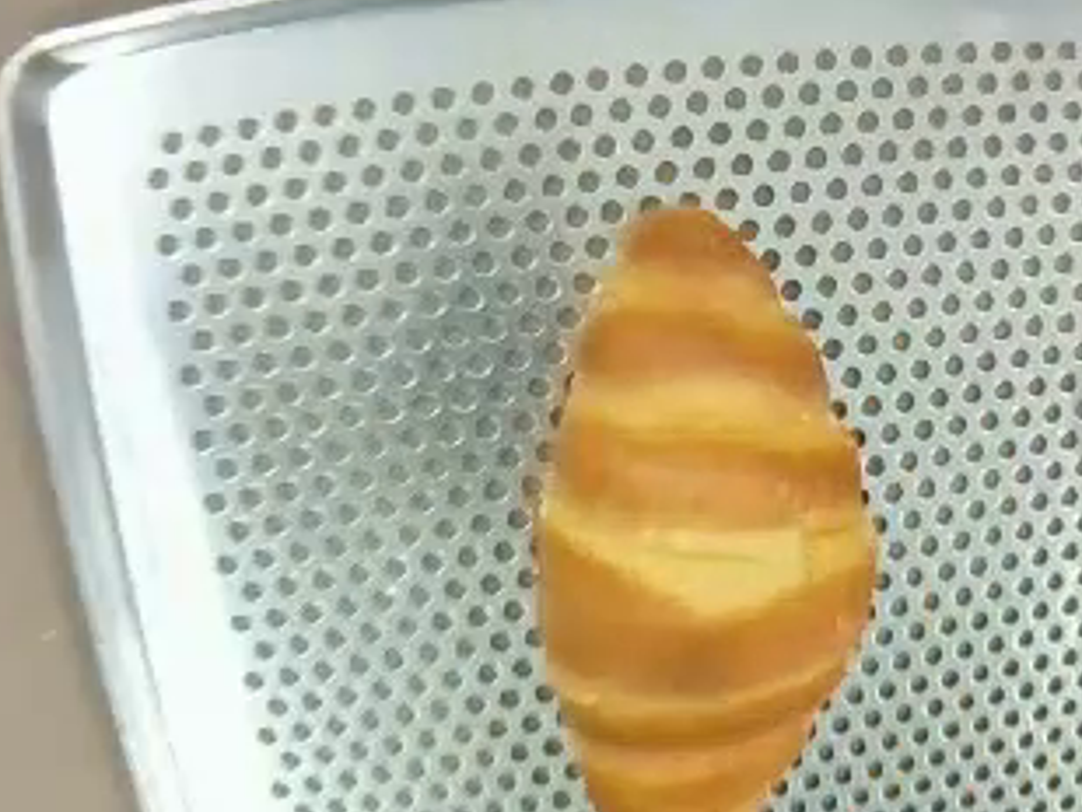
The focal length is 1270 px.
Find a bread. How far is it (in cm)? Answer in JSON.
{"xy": [709, 537], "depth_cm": 23.1}
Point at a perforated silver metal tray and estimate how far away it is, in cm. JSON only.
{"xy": [316, 211], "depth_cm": 24.9}
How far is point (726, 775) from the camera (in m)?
0.258
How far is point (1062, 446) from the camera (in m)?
0.292
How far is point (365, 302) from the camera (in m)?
0.254
